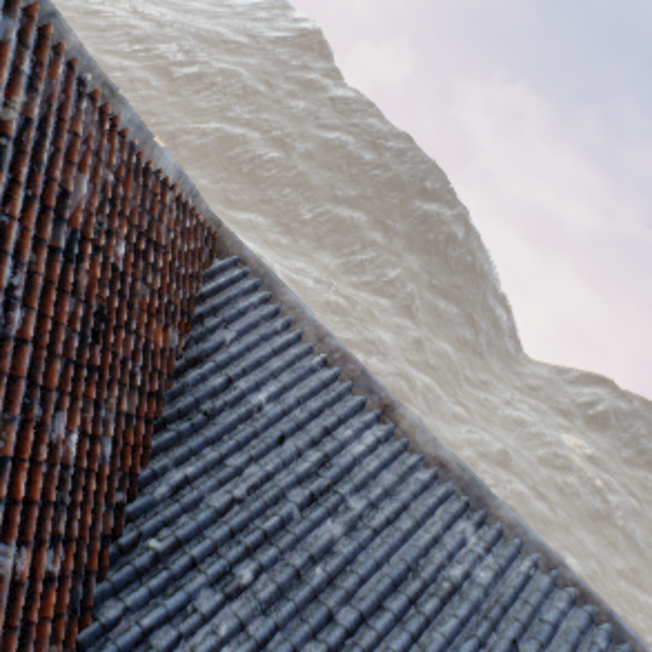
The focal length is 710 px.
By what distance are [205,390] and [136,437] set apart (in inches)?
36.6

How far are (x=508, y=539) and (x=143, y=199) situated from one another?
4.43 meters

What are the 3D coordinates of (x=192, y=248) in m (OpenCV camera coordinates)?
(-1.37, -0.82, 7.12)

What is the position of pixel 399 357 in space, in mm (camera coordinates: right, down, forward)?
(7712, 2872, 78720)

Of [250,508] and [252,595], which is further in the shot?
[250,508]

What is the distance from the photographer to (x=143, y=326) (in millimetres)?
5952

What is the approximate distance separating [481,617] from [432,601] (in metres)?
0.43

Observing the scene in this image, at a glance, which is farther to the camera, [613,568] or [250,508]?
[613,568]

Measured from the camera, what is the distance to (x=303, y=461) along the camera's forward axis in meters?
6.60

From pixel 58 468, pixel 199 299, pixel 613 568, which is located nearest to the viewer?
pixel 58 468

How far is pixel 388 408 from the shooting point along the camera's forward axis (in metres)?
7.23

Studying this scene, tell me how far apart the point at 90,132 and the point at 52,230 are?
2.89 ft

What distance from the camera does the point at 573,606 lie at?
659 centimetres

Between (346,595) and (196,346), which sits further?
(196,346)

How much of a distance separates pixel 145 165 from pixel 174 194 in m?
0.59

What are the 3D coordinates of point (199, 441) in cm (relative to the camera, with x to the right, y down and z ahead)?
(-112, 96, 632)

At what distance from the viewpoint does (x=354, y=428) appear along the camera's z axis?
6.97 meters

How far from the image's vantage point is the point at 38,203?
4371 mm

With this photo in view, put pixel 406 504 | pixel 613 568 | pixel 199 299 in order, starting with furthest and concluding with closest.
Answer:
1. pixel 613 568
2. pixel 199 299
3. pixel 406 504

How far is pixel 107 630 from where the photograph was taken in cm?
515

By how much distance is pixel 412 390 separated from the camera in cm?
7217

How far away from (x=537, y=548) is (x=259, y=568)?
101 inches

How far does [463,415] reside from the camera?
81.2 m
